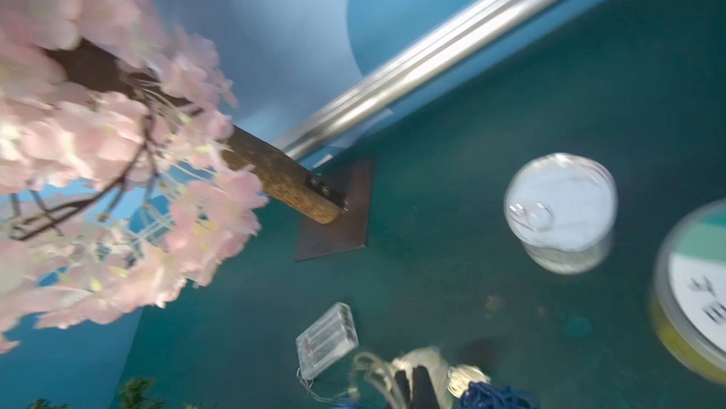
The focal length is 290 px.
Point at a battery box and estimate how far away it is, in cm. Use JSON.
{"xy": [326, 341], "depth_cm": 35.8}
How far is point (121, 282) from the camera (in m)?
0.158
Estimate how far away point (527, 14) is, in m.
0.333
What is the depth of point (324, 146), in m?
0.476
